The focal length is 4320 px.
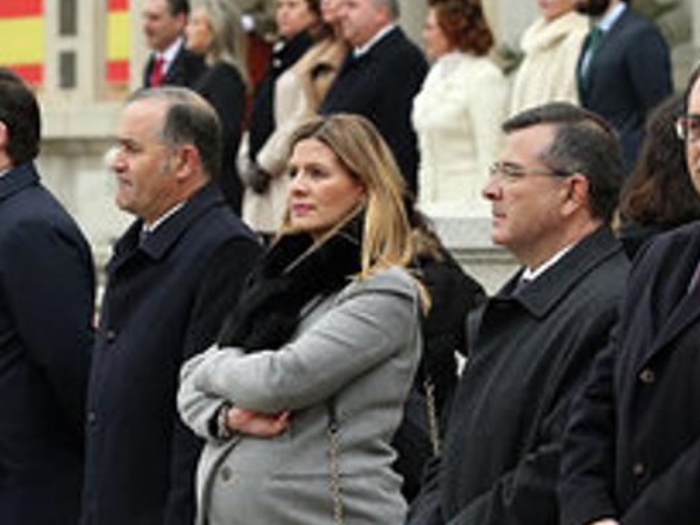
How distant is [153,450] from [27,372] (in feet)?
2.16

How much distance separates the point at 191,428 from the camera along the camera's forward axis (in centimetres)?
937

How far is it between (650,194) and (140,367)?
50.8 inches

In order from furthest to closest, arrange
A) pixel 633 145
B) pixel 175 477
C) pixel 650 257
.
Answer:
pixel 633 145
pixel 175 477
pixel 650 257

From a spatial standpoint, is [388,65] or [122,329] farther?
[388,65]

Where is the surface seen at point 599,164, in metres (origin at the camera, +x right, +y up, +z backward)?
(0.49, 0.19, -8.46)

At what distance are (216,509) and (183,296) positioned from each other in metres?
0.82

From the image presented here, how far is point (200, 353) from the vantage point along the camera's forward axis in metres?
9.71

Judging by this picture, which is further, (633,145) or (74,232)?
(633,145)

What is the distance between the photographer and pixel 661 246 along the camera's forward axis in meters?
8.02

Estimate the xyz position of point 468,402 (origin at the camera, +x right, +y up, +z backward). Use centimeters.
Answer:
(23, -27, -845)

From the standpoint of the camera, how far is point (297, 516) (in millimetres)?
9147

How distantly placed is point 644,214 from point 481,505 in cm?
131

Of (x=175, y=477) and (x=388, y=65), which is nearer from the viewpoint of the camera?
(x=175, y=477)

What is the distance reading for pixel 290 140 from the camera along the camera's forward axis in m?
9.41

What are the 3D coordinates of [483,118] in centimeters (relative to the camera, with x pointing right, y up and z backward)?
(54, 58, -1757)

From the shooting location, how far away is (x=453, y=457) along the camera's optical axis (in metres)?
8.42

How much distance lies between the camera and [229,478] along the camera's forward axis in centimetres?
919

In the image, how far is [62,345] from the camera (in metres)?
10.4

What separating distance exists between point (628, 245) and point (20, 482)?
156cm

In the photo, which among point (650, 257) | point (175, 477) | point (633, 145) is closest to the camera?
point (650, 257)

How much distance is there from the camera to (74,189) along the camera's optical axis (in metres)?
31.4

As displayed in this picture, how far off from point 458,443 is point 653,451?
2.24ft
